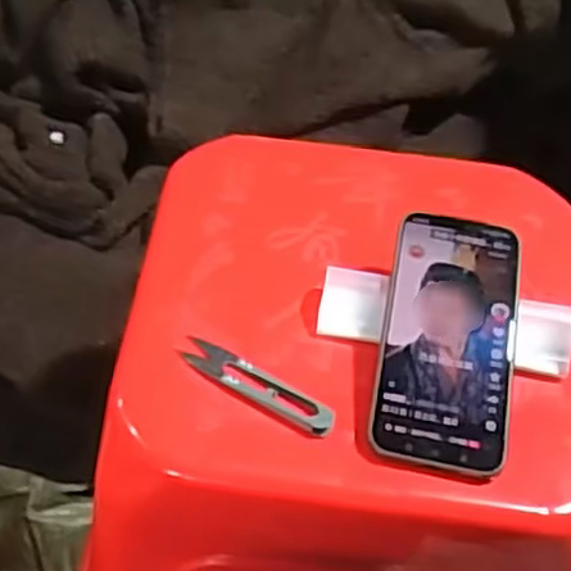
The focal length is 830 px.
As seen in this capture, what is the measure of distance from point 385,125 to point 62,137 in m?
0.391

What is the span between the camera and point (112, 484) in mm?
491

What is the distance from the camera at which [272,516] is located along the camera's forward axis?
477 millimetres

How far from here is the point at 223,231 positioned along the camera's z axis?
22.56 inches

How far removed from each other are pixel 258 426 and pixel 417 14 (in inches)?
27.59

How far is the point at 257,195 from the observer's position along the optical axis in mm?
601

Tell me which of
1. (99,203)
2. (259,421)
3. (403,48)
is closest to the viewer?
(259,421)

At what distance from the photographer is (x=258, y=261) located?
56.1cm

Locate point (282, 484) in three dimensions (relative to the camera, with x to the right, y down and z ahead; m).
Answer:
(-0.002, 0.112, 0.470)

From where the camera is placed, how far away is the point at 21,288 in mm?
829

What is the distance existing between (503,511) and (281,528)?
4.85 inches

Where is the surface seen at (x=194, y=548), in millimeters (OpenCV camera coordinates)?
(-55, 160, 503)

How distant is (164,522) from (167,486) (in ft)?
0.094

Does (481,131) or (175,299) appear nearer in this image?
(175,299)

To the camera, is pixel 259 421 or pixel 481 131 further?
pixel 481 131

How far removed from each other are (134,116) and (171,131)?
63 millimetres

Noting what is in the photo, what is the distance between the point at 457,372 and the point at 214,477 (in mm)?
151

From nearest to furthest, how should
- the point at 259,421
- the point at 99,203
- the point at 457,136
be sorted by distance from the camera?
1. the point at 259,421
2. the point at 99,203
3. the point at 457,136

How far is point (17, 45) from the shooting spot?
89.1 cm

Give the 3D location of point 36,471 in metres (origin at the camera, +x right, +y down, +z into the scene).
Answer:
(-0.300, 0.225, 0.989)

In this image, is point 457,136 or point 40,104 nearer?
point 40,104

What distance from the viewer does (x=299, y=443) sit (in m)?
0.470

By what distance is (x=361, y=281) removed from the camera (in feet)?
1.704
